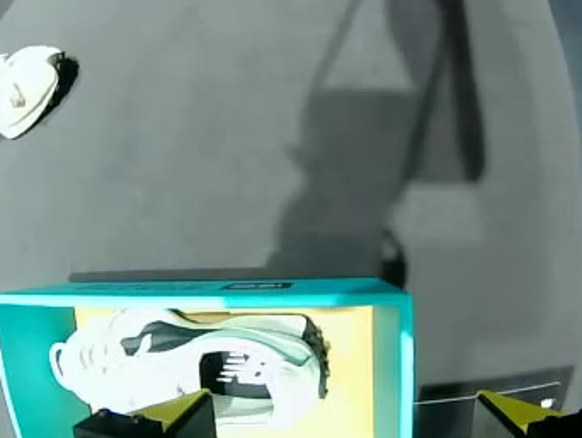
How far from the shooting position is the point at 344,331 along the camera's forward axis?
13.73 inches

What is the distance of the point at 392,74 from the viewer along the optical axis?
1.206 ft

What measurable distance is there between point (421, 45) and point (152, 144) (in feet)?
1.063

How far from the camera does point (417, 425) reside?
1.084ft

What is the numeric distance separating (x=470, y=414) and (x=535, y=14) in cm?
53.8

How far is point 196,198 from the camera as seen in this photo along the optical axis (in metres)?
0.375

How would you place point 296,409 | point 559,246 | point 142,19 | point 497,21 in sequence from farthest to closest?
point 142,19 > point 497,21 > point 559,246 > point 296,409

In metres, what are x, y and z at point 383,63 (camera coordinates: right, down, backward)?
(0.096, -0.177, -0.370)

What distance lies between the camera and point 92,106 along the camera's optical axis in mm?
401

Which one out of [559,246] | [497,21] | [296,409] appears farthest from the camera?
[497,21]

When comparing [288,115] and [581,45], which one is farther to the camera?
[581,45]

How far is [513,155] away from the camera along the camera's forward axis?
1.139 ft

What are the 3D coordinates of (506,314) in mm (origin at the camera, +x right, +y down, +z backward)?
(233, 101, -333)

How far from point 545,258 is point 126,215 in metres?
0.479

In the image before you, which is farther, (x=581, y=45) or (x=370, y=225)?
(x=581, y=45)

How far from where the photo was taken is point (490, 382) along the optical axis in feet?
1.073

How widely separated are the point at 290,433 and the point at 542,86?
0.514 m

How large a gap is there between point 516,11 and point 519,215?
0.292 m

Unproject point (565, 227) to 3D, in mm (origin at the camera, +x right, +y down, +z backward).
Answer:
(318, 0, -334)

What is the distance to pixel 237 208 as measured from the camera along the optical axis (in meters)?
0.370

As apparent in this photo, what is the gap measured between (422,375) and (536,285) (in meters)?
0.168

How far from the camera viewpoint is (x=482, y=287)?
13.33 inches

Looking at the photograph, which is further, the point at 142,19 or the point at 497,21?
the point at 142,19
